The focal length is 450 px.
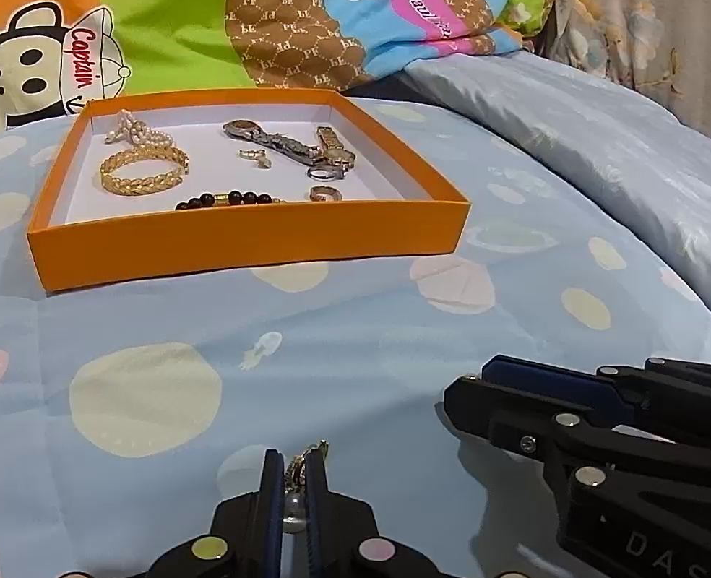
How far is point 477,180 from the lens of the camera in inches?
13.00

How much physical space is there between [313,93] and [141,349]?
0.28 metres

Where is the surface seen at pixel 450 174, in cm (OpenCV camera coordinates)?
(7.3, -8.8, 32.7)

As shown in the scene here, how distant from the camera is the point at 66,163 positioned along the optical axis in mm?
213

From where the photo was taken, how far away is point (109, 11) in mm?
372

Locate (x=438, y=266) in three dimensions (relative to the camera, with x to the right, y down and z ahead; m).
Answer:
(0.043, -0.012, 0.226)

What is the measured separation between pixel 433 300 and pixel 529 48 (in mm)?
1036

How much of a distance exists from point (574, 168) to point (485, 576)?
0.38m

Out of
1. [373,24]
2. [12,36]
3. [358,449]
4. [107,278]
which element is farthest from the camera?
[373,24]

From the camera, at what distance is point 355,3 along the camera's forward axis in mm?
539

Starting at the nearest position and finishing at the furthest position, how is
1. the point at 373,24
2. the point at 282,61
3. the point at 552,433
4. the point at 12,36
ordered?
1. the point at 552,433
2. the point at 12,36
3. the point at 282,61
4. the point at 373,24

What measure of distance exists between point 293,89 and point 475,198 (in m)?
0.17

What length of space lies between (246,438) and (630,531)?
0.11 meters

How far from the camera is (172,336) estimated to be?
158mm

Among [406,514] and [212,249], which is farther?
[212,249]

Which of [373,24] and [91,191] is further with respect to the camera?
[373,24]

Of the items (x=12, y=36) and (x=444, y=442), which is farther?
(x=12, y=36)

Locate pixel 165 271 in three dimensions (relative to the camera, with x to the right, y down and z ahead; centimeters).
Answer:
(-8.1, -0.9, 18.0)

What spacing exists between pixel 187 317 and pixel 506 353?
0.14 m

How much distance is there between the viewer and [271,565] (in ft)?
0.23

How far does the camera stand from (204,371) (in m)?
0.15

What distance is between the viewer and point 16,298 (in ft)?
0.51

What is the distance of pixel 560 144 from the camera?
392 mm
